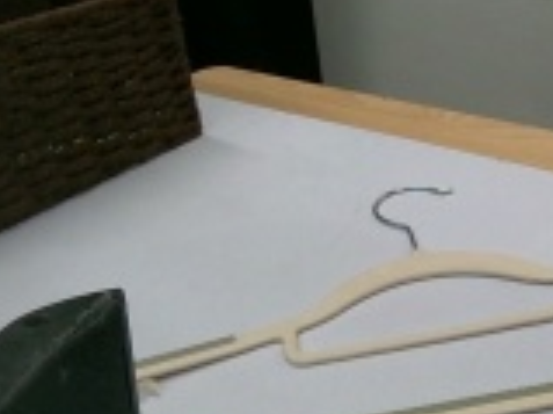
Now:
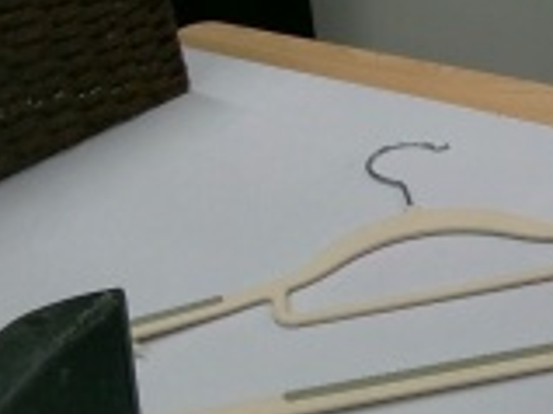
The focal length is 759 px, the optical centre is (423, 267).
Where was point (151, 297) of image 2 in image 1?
[166, 336]
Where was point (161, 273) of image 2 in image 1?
[174, 313]
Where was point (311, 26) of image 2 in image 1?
[318, 71]
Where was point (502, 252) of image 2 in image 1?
[504, 294]
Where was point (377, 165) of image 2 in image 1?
[383, 209]
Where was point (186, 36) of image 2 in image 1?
[198, 81]
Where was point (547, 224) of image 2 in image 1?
[547, 267]
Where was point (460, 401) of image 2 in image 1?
out of view
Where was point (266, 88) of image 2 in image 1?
[276, 133]
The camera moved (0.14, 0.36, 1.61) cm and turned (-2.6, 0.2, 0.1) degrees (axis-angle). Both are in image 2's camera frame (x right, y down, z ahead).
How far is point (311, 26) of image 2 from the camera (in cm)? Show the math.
Same point in image 1: (318, 71)
Lens distortion: small
Without the rotation = (318, 71) rotated by (2.6, -0.2, -0.1) degrees = (314, 34)
Shift in y = 34 - 26 = 8 px, too small to triangulate
Estimated depth: about 186.6 cm
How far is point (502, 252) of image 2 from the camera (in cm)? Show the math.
Same point in image 1: (504, 294)
Lens distortion: small
Without the rotation = (504, 294) rotated by (2.6, -0.2, -0.1) degrees = (501, 259)
Shift in y = 259 - 252 = 7 px, too small to triangulate
Estimated depth: about 37.7 cm
